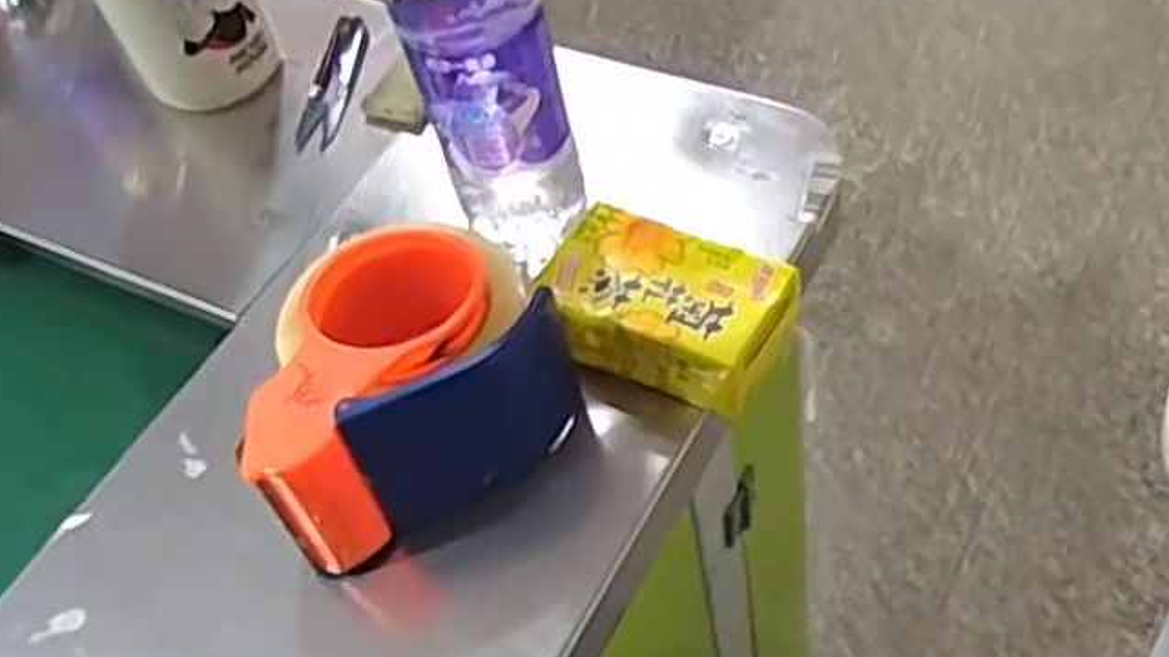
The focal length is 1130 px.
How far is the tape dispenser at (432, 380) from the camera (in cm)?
48.9
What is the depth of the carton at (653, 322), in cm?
50.9
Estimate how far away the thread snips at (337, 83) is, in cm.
65.9
